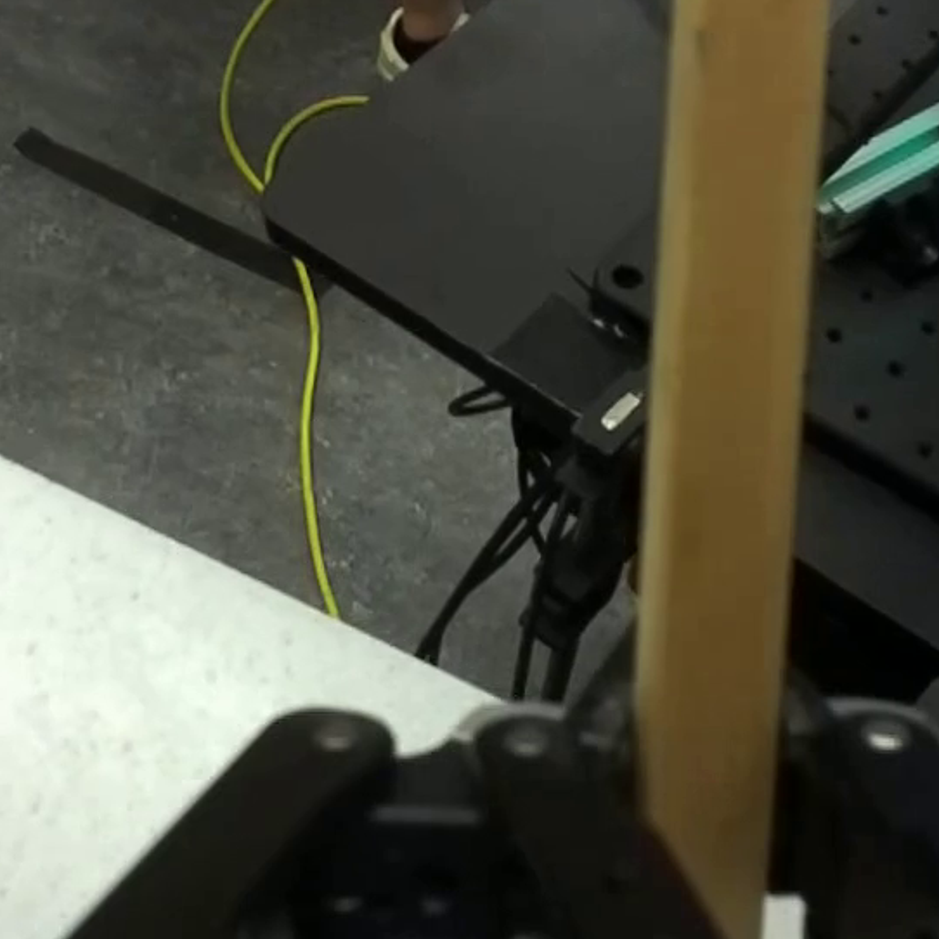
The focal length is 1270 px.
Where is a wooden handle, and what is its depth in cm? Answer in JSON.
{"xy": [751, 11], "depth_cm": 13.1}
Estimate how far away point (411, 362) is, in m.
1.459
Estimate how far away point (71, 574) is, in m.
0.351
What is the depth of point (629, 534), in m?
0.475
